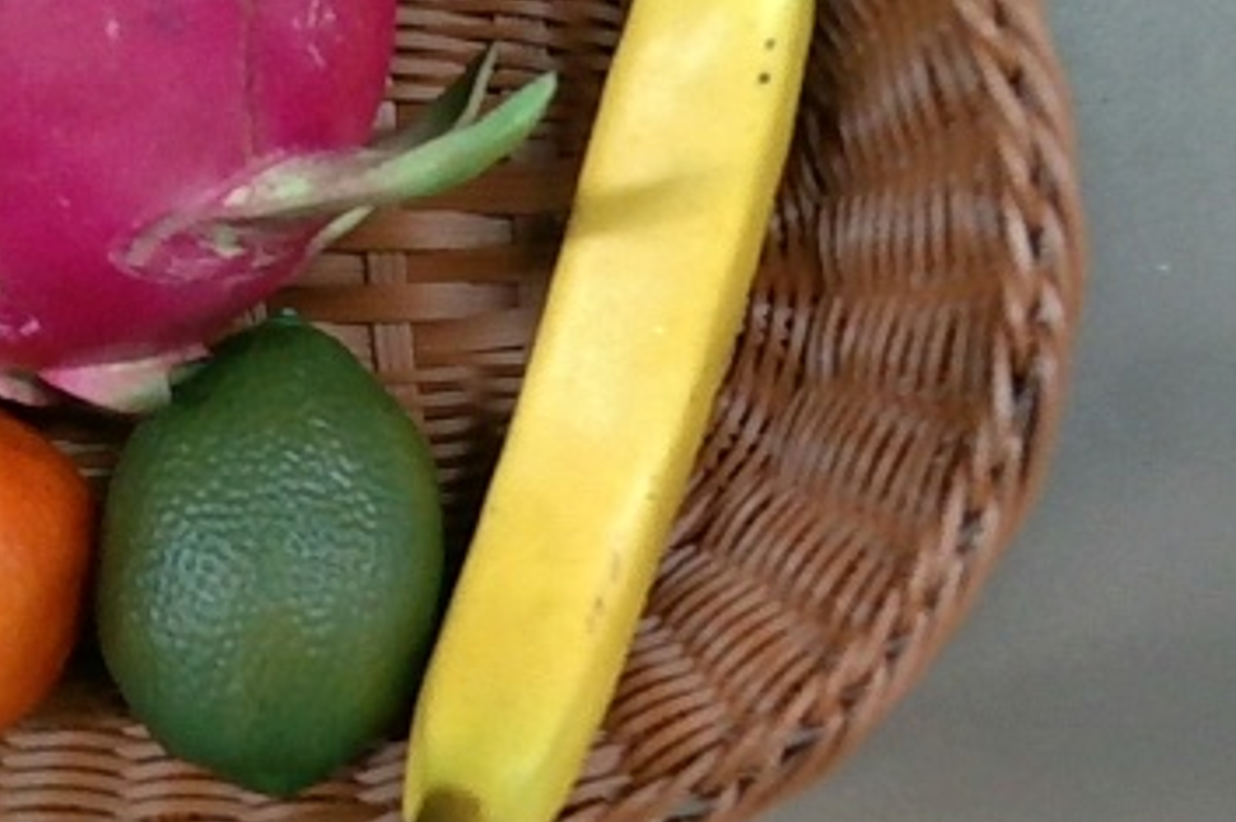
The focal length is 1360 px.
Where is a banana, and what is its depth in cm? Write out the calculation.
Position in the image: (705, 75)
Edges: (524, 380), (702, 434)
Apparent span = √((702 − 524)² + (434 − 380)²) = 186 px
Real span ≈ 3.5 cm
Distance from the camera = focal length × real span ÷ apparent span = 1360 × 3.5 ÷ 186 = 25.6 cm
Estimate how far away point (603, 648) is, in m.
0.254
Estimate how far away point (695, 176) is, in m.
0.241
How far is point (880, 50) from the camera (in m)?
0.255
